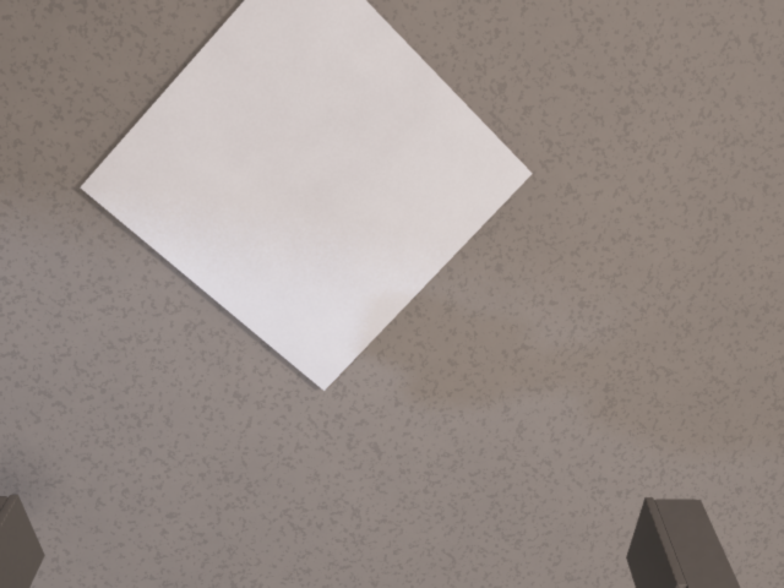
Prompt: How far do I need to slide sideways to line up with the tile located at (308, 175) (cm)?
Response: left: 1.5 cm

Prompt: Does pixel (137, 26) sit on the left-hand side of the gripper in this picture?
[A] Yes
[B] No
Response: [A]

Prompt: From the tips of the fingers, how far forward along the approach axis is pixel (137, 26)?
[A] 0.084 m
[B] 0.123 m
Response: [B]

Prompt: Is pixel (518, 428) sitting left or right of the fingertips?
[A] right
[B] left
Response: [A]

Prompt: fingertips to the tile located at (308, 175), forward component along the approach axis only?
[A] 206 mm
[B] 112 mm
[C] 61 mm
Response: [B]

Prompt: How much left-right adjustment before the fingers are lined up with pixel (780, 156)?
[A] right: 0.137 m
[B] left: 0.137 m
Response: [A]

